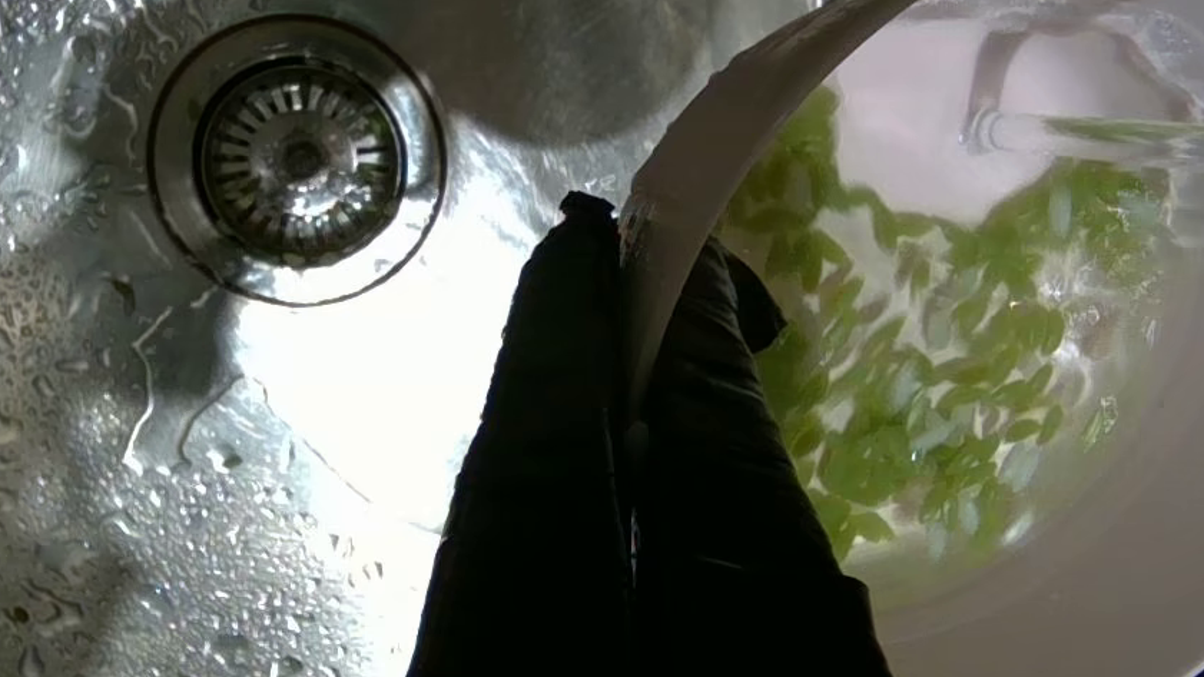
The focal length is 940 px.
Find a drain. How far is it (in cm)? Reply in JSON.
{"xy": [297, 159], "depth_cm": 36.5}
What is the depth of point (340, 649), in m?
0.427
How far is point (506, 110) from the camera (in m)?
0.375
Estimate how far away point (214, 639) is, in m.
0.413
